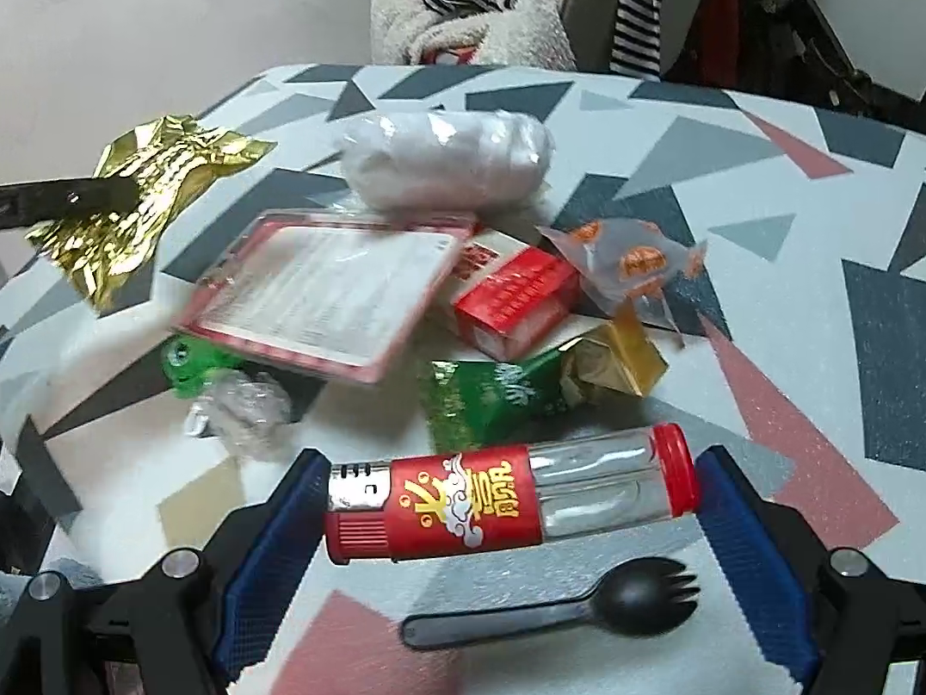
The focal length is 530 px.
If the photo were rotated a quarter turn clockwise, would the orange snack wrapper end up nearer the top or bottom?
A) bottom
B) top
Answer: A
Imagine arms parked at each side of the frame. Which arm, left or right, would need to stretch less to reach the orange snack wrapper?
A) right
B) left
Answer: A
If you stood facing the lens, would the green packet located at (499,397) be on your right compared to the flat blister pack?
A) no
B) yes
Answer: A
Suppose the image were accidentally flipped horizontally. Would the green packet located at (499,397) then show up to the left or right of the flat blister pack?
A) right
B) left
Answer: B
